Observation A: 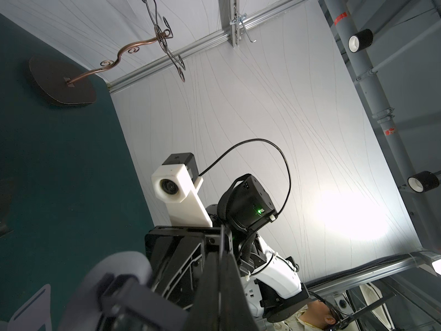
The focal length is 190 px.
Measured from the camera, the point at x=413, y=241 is 68.4 cm away.
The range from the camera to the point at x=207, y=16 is 66.7 cm.
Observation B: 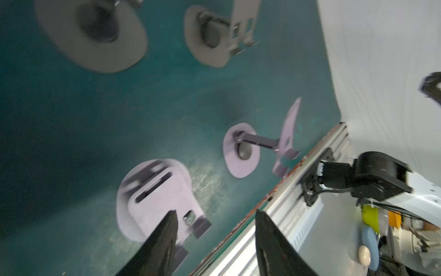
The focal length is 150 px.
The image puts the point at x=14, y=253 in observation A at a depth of 31.5 cm.
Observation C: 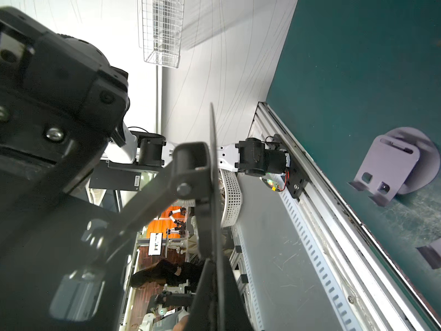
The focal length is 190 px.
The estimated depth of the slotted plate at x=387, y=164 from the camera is 26.7 cm.
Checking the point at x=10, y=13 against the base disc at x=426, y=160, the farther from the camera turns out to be the base disc at x=426, y=160.
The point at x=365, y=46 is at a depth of 32.8 cm.
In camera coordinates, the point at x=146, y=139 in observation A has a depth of 80.4 cm.
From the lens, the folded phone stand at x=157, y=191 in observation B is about 16.1 cm away.
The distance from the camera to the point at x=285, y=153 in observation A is 74.5 cm.
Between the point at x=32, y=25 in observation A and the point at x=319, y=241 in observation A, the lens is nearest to the point at x=32, y=25 in observation A.
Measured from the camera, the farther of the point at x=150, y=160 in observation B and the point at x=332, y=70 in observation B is the point at x=332, y=70 in observation B.
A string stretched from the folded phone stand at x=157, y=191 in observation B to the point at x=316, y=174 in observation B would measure 40.1 cm.
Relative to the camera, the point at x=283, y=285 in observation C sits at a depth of 50.3 cm.
